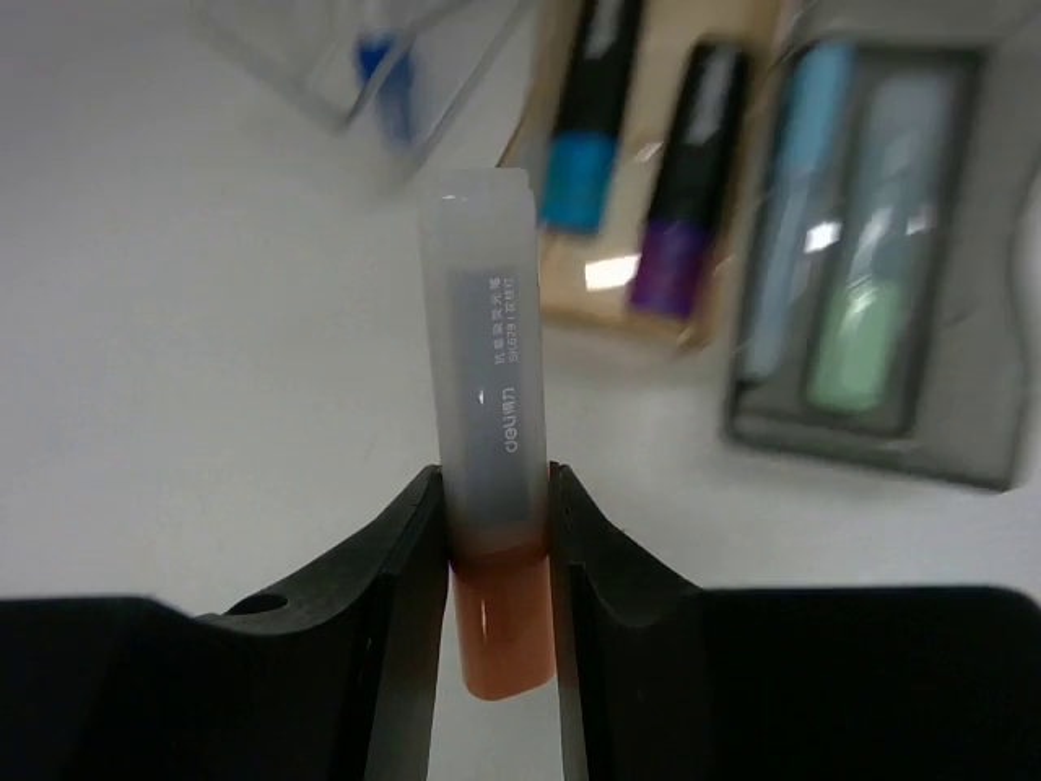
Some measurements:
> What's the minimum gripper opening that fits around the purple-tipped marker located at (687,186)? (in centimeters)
2.5 centimeters
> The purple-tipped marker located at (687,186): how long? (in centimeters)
10.3 centimeters
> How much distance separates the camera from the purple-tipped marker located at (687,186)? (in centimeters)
23.3 centimeters
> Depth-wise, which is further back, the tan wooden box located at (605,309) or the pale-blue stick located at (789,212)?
The tan wooden box
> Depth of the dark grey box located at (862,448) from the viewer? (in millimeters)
240 millimeters
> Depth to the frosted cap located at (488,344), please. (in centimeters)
12.1 centimeters
